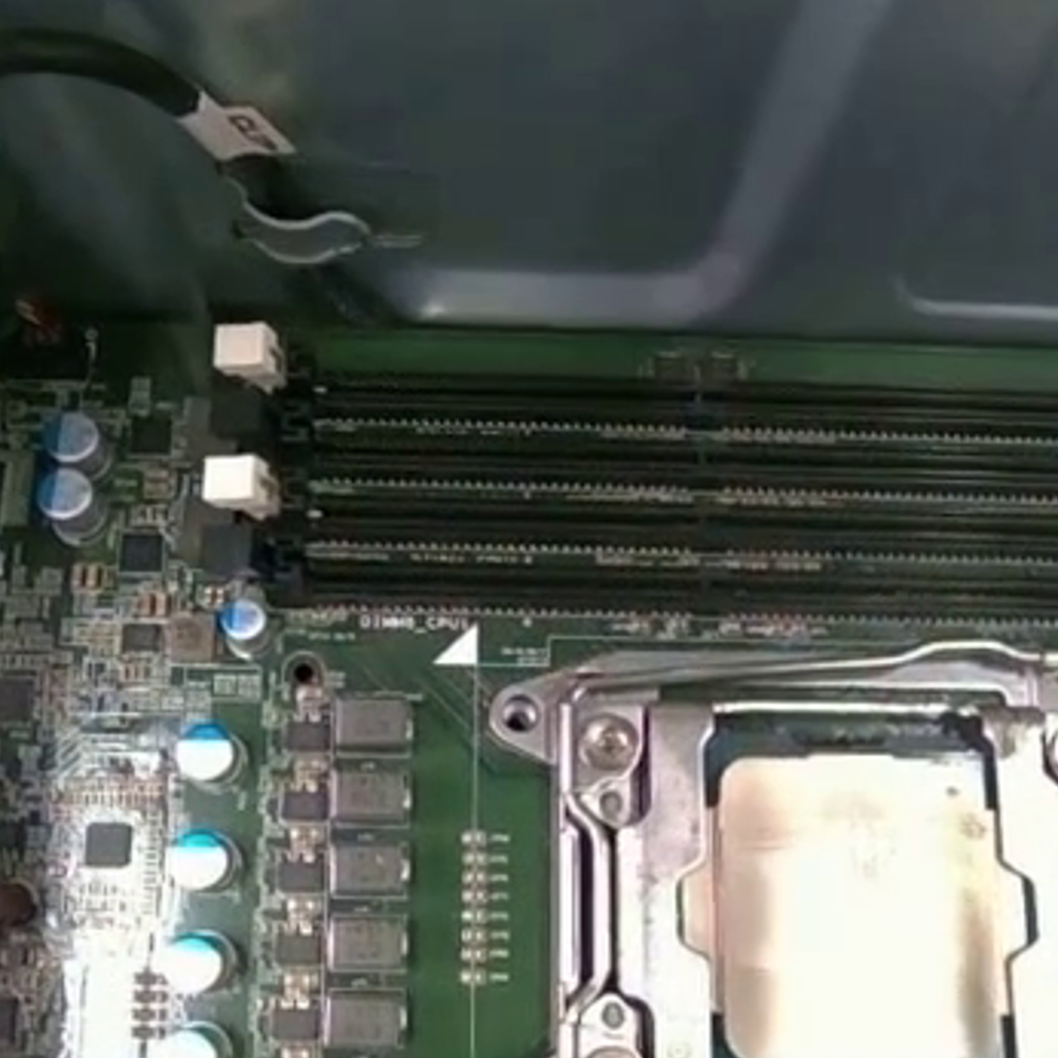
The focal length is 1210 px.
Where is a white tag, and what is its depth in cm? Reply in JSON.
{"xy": [230, 123], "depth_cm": 15.2}
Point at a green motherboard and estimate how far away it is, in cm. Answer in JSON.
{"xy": [108, 845], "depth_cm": 17.5}
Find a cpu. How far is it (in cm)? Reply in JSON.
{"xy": [860, 897], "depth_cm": 17.0}
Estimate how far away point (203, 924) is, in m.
0.174
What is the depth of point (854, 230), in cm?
17.3
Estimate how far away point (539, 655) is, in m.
0.185
